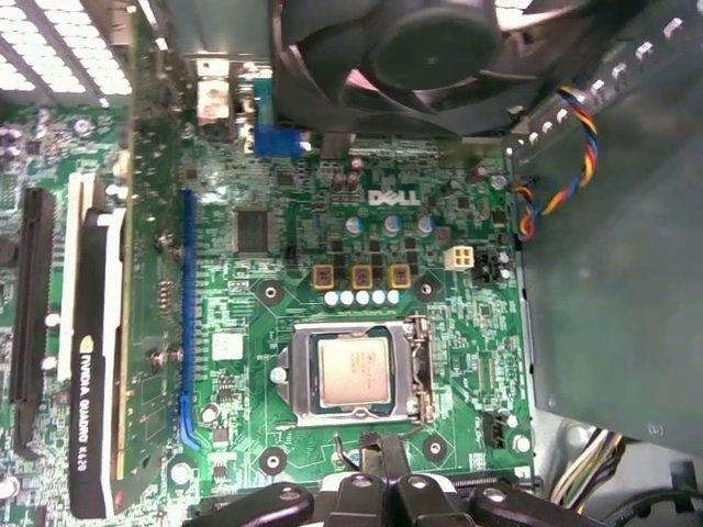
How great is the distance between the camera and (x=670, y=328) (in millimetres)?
146

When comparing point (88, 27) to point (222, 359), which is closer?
point (88, 27)

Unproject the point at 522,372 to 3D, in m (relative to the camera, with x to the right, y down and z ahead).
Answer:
(0.086, 0.052, 0.218)

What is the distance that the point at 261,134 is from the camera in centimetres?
20.3

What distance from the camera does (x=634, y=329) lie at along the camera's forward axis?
0.529 ft

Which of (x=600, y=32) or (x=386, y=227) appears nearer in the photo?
(x=600, y=32)

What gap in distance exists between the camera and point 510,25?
5.05 inches

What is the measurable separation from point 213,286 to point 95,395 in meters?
0.084

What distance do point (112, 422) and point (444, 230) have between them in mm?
162

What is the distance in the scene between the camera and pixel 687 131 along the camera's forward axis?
0.454 ft

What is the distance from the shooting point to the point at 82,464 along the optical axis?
0.119 meters

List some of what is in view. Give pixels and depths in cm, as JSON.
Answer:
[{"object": "cpu", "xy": [354, 374], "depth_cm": 19.8}, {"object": "graphics card", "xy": [93, 363], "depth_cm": 12.3}, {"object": "black fan", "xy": [428, 56], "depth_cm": 12.2}, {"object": "green motherboard", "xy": [331, 231], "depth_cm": 21.2}]

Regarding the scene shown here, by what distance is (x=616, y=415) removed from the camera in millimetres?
170

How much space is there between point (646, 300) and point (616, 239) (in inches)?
1.05

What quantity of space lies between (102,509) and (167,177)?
113 mm

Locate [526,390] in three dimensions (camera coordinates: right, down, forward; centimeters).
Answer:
(8.8, 6.1, 21.7)

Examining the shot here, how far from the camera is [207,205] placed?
0.205 metres

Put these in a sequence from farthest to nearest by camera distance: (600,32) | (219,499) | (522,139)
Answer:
1. (522,139)
2. (219,499)
3. (600,32)
